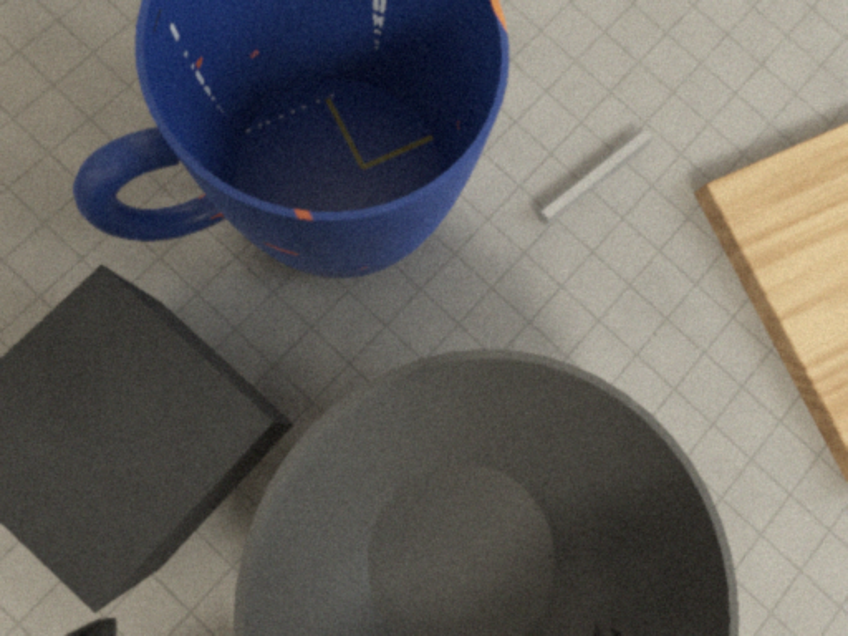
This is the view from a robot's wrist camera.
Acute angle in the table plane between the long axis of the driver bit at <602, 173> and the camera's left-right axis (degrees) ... 39°
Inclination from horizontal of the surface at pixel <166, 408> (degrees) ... 0°
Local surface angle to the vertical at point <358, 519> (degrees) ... 51°
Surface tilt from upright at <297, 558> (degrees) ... 34°
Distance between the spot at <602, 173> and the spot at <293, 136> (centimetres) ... 11cm
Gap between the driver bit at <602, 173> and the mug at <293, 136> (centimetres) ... 3cm
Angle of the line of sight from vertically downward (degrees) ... 11°
